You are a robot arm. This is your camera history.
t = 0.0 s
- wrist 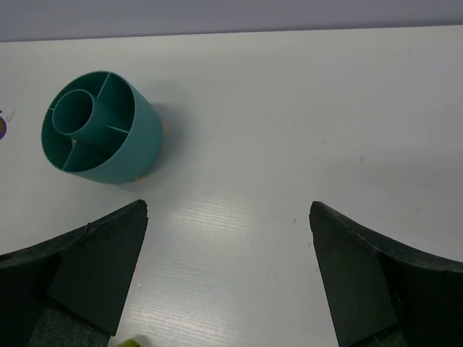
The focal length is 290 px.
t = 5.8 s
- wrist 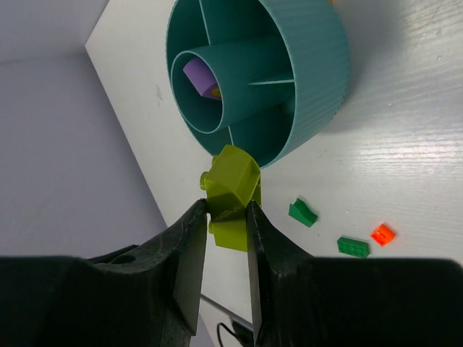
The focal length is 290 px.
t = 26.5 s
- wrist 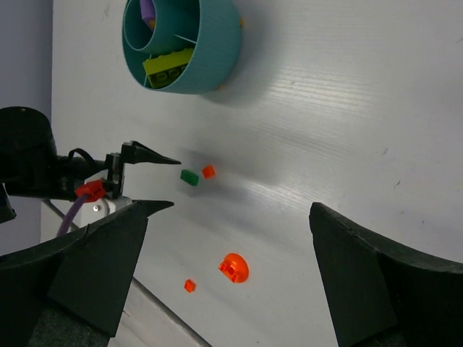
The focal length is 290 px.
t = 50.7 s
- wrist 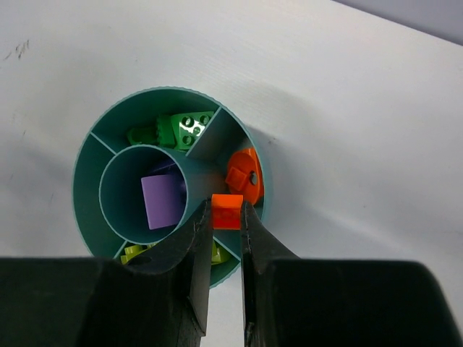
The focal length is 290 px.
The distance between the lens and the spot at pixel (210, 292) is 11 in.
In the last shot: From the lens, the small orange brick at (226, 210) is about 6 in away.
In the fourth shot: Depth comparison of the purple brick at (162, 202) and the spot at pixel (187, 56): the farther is the spot at pixel (187, 56).
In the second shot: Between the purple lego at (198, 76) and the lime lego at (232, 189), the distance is 4 in.
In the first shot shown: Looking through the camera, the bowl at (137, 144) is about 15 in away.
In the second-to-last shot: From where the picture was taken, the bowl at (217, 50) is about 13 in away.
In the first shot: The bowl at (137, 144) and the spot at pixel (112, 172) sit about 2 in from each other.
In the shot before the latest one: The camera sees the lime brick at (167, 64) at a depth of 13 in.
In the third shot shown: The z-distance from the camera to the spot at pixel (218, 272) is 18 in.
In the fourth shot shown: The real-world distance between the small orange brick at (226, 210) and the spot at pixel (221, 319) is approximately 8 in.
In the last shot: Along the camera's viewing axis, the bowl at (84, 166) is 9 in out.
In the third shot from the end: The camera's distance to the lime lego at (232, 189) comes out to 5 in.
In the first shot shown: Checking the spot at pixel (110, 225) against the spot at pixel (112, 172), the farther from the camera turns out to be the spot at pixel (112, 172).
